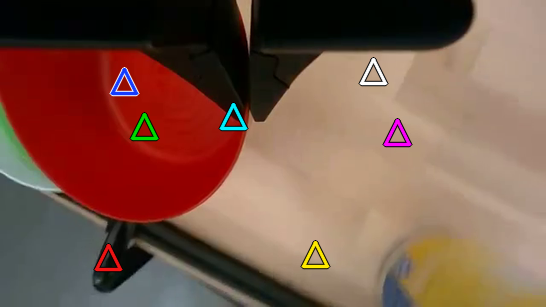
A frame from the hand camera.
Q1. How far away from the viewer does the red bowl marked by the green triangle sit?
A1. ~5.8 inches

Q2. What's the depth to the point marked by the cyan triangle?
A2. ~3.9 inches

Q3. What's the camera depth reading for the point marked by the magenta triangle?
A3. ~9.7 inches

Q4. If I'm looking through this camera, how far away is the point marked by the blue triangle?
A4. ~5.7 inches

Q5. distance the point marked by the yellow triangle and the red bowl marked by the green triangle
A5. ~7.4 inches

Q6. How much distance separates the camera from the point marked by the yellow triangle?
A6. ~10.1 inches

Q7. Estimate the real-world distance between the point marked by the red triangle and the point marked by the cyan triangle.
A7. ~8.2 inches

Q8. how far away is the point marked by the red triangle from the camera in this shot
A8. ~9.2 inches

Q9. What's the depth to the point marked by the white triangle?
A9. ~9.7 inches

